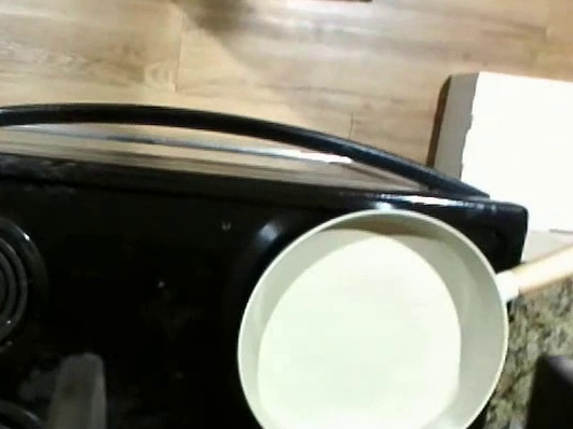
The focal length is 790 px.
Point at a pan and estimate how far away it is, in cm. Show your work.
Position in the image: (372, 336)
Opposite edges: (334, 218), (498, 376)
Size in pixels = sqrt((498 - 334)^2 + (376 - 218)^2) = 228 px
True size ≈ 24.7 cm
Depth = focal length * true size / size in pixels = 790 * 24.7 / 228 = 85.6 cm
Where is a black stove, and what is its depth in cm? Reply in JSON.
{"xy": [37, 248], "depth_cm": 83.2}
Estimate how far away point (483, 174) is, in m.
1.643
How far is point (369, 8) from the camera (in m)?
1.682
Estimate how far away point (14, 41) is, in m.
1.622
